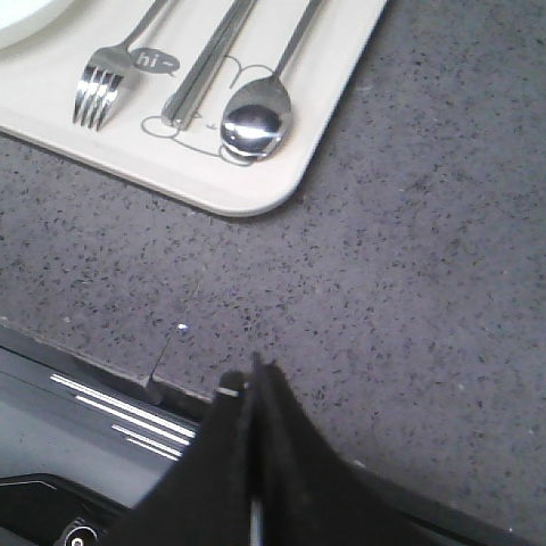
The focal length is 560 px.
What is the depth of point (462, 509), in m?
0.224
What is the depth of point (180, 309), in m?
0.263
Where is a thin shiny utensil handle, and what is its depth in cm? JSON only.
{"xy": [178, 113], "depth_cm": 30.8}
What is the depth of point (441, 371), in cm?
24.8
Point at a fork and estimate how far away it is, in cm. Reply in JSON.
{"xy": [109, 63], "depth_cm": 31.3}
